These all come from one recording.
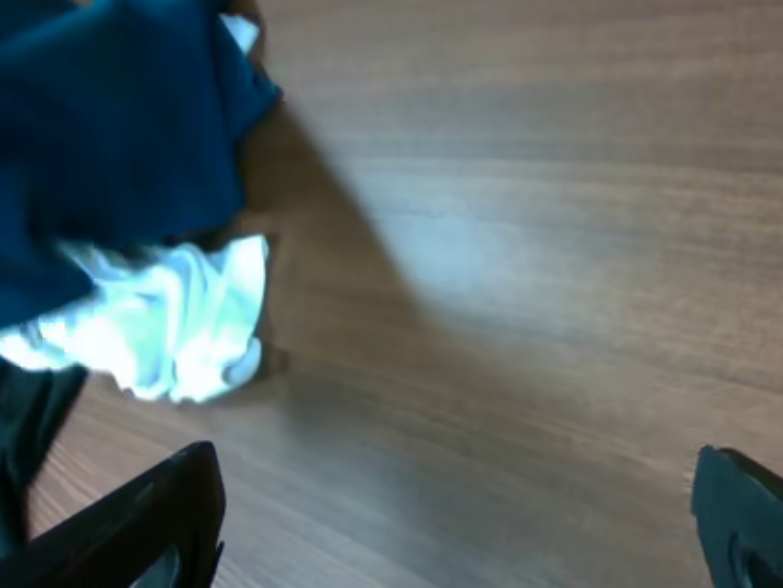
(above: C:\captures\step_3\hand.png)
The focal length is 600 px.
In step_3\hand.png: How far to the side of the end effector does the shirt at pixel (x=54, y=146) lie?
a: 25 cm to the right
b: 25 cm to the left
b
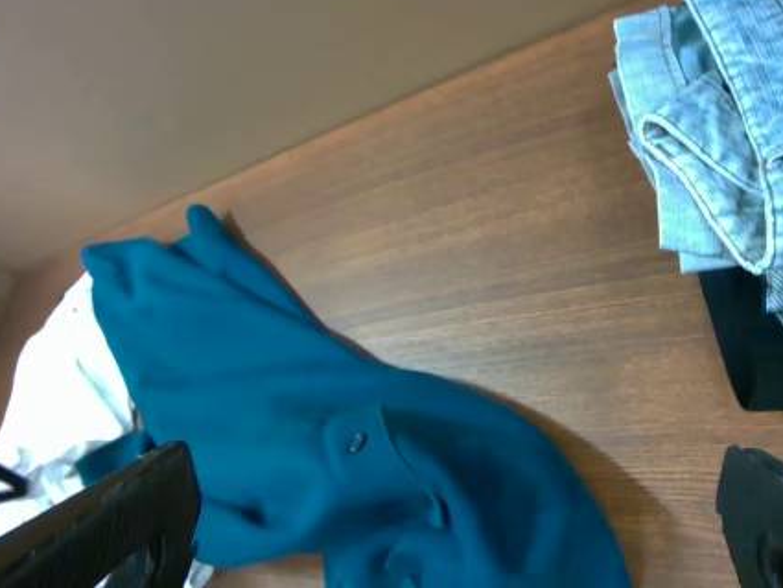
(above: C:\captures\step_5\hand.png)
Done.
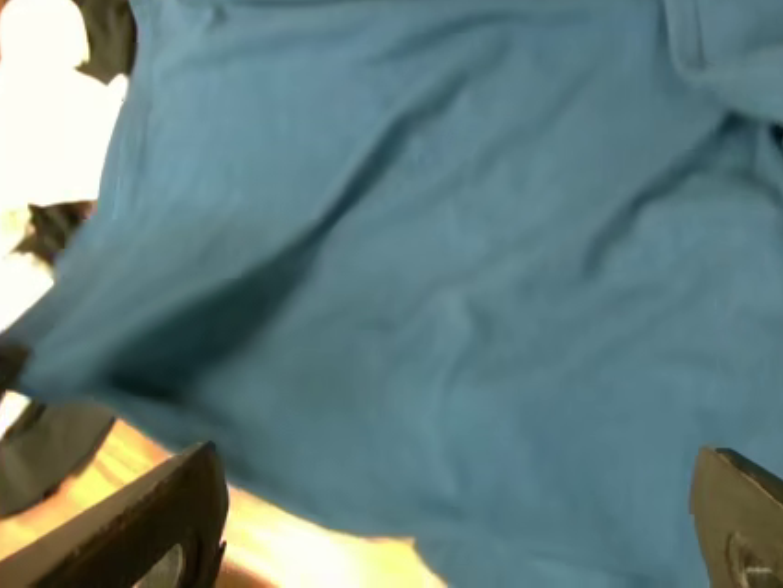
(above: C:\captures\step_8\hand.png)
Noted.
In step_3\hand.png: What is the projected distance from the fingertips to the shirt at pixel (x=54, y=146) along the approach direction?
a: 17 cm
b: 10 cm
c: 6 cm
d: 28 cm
d
